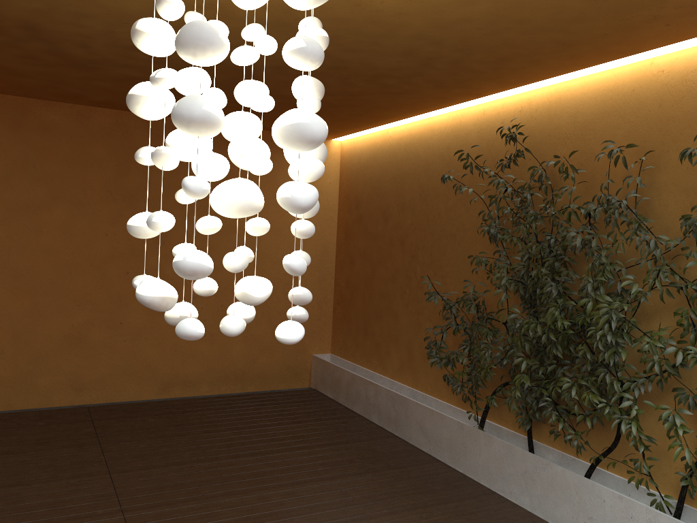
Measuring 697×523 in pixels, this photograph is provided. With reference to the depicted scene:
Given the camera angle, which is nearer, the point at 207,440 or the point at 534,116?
the point at 534,116

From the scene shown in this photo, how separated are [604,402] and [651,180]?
1.37 m

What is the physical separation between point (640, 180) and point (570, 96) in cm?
97

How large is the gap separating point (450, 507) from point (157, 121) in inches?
184

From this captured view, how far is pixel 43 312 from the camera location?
591 centimetres

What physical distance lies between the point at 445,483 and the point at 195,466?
190cm

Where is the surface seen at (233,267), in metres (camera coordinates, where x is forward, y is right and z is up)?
(1.75, -0.34, -0.02)

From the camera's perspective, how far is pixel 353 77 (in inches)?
176

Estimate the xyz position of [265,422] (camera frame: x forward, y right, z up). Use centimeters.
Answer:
(580, -79, -155)

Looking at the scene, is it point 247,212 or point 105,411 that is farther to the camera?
point 105,411

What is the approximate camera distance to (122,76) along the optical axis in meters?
4.78

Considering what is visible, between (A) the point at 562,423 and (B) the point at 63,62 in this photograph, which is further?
(B) the point at 63,62

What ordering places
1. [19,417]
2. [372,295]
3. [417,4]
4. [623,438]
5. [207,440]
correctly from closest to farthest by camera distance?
[417,4]
[623,438]
[207,440]
[19,417]
[372,295]

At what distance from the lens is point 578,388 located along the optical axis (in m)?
3.62

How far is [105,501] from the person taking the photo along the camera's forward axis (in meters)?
3.95

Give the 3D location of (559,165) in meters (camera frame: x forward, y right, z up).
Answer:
(4.30, 1.50, 0.69)

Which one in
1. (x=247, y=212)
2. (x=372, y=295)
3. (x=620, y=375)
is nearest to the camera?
(x=247, y=212)

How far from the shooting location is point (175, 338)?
6.52 m

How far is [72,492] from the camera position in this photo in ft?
13.3

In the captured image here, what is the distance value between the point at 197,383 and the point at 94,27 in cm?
408

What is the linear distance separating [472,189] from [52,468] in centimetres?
381

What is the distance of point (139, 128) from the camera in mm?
6232

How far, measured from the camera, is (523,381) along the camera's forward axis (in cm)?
377
